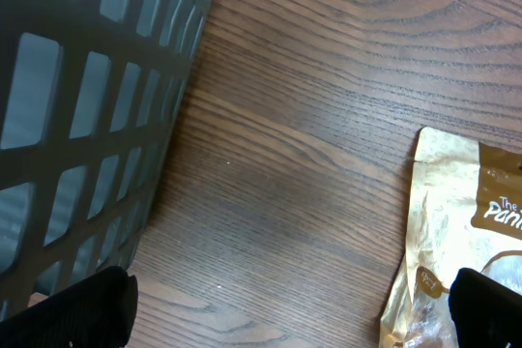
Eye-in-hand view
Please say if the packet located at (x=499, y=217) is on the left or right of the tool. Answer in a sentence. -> I'm going with right.
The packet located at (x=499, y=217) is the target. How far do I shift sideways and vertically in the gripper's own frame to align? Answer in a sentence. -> Shift 15.9 cm to the right and 5.6 cm down.
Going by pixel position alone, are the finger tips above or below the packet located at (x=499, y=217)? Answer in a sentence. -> In the camera image, the finger tips are below the packet located at (x=499, y=217).
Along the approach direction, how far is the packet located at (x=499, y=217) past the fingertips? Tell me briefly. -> Still 12.1 cm.
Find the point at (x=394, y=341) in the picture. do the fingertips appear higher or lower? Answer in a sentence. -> The fingertips are higher in the picture.
